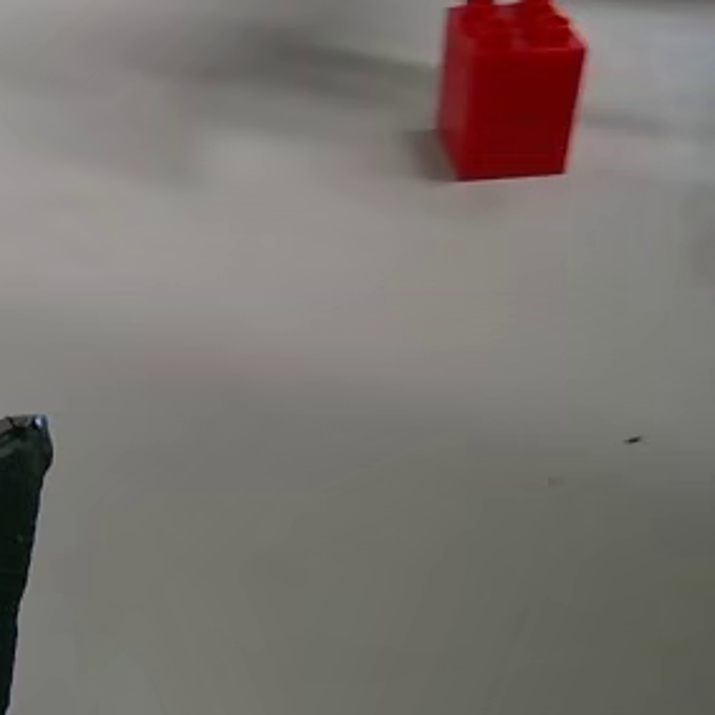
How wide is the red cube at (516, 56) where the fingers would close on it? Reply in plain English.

Width-wise, the red cube at (516, 56) comes in at 3.5 centimetres.

